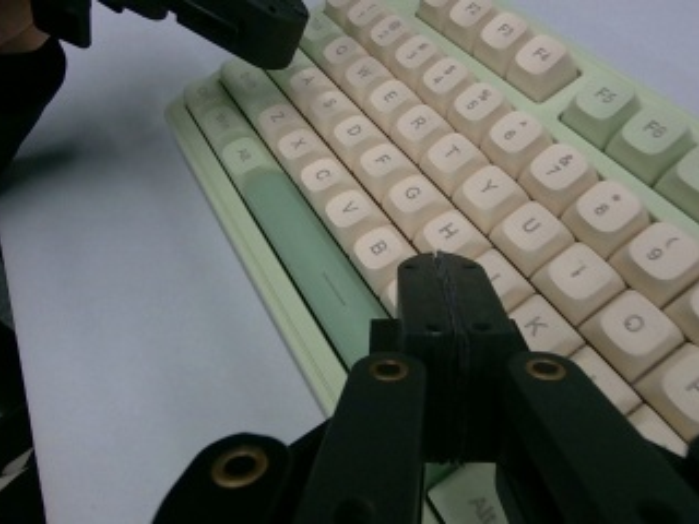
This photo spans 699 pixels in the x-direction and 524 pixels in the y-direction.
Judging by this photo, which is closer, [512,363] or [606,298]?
[512,363]

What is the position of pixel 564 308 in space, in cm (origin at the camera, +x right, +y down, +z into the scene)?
(5.7, 1.2, 12.1)

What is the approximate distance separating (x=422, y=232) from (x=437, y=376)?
74mm

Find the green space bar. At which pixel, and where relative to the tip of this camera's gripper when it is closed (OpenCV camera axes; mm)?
[295,256], offset (-36, -8, 43)

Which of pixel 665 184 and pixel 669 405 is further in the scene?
pixel 665 184

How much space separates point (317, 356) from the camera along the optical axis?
139mm

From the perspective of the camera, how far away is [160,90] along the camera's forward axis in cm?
26.9

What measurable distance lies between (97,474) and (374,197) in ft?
0.424

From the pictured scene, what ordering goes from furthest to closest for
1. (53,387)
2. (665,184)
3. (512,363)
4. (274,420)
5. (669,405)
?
(53,387) → (274,420) → (665,184) → (669,405) → (512,363)

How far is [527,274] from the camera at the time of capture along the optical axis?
13.0 cm

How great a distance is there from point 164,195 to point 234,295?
0.231ft

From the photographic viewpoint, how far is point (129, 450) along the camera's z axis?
0.165 m

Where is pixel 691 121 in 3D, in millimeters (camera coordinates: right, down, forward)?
(102, -42, 131)

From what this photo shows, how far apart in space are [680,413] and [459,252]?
66mm

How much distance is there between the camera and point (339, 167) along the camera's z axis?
6.54 inches

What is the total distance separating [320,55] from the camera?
0.203 m

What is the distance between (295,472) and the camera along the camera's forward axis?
0.057 metres

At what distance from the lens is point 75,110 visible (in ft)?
0.916
